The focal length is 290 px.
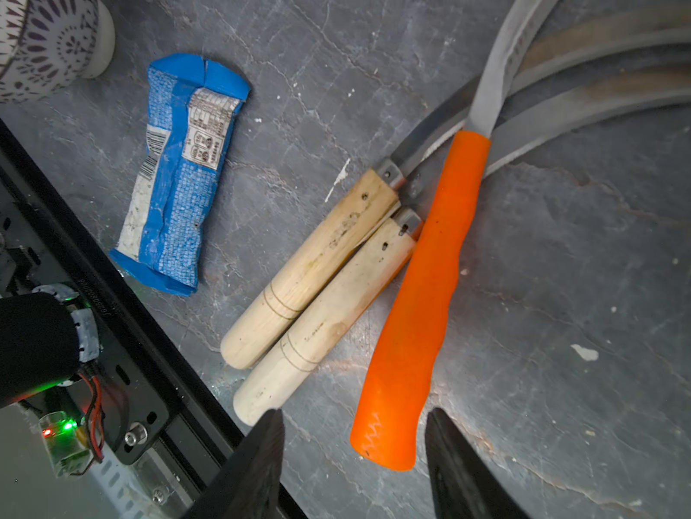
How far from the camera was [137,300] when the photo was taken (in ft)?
0.721

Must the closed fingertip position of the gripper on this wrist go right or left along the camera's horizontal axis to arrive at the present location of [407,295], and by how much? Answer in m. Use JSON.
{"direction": "right", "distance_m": 0.024}

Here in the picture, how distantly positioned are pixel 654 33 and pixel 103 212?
0.321 meters

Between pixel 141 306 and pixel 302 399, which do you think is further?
pixel 141 306

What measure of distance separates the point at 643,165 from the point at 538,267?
2.23 inches

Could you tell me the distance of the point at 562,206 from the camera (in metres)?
0.130

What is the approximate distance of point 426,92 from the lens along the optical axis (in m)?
0.143

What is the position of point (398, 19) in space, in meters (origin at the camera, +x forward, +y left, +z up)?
(0.144, -0.027, 0.112)

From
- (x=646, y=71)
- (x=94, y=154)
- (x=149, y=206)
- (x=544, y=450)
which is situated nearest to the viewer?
(x=646, y=71)

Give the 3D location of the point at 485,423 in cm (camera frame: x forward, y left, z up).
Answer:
(15.0, -7.4, -8.0)

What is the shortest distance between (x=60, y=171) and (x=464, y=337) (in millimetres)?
303

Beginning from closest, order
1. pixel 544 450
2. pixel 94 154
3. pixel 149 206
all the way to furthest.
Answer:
pixel 544 450 < pixel 149 206 < pixel 94 154

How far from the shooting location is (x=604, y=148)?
12.3cm

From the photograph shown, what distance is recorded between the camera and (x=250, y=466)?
0.229 ft

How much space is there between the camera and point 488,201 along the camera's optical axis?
0.140 m

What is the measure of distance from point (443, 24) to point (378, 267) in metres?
0.114

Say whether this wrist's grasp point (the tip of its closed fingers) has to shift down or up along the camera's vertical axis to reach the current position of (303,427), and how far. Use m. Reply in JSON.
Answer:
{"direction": "down", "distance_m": 0.048}

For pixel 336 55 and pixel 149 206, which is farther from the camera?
pixel 149 206

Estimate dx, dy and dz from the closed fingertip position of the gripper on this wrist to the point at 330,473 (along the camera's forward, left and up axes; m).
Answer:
(0.087, 0.013, -0.074)

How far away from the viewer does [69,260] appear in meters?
0.225

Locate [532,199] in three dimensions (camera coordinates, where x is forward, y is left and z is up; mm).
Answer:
(134, -89, 26)

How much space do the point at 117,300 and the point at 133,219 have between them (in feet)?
0.237

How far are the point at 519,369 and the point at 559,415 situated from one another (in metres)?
0.028

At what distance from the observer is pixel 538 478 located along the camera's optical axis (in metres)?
0.145

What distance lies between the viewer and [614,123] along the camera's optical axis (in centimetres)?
12.1

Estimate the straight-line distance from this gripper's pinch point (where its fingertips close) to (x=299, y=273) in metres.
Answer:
0.075

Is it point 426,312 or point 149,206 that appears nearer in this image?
point 426,312
